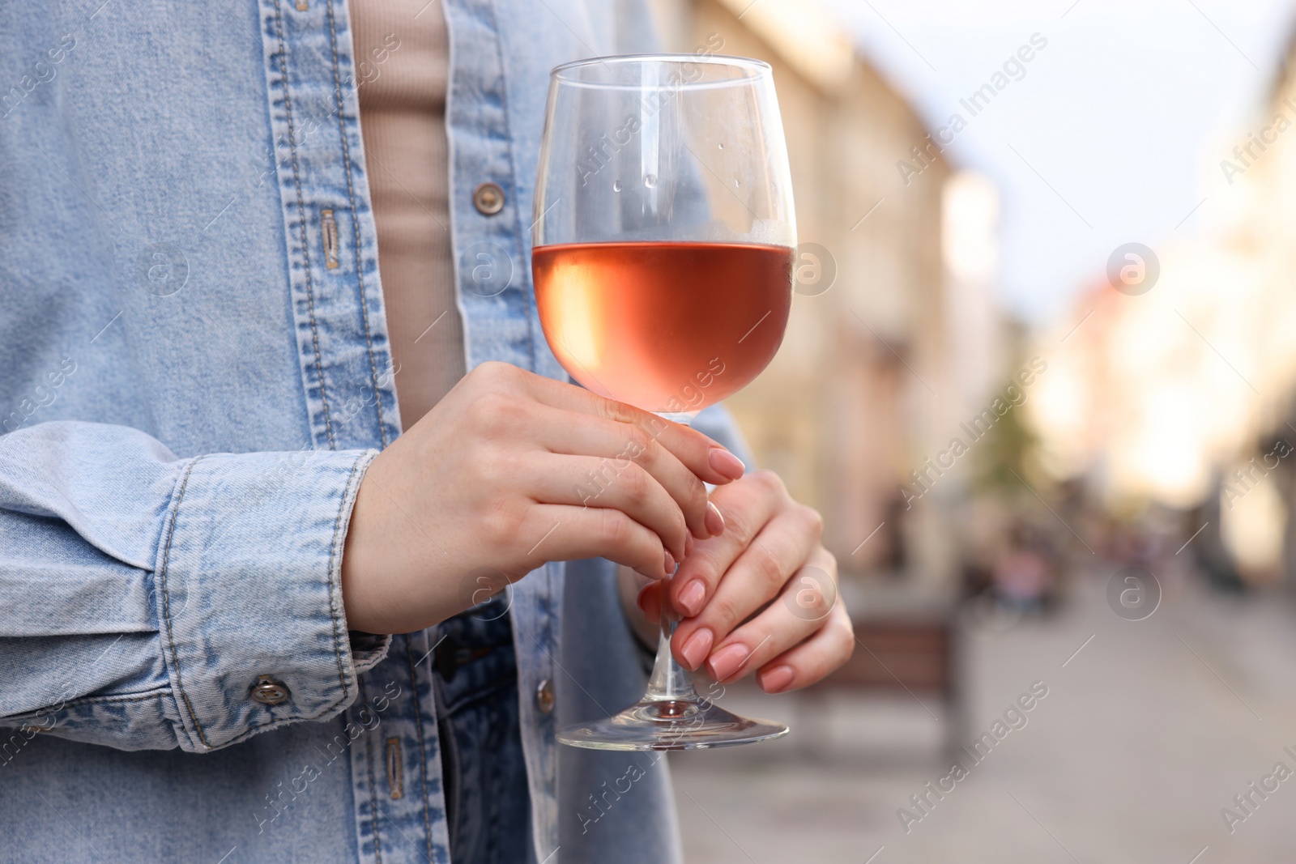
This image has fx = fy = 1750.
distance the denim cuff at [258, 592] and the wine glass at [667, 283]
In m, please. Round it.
0.16m
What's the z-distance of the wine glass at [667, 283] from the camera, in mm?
535mm
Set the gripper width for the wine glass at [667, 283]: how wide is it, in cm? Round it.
8cm
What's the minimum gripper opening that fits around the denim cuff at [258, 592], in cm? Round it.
7cm
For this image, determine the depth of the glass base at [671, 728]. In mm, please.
548mm
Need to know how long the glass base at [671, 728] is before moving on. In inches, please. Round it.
3in
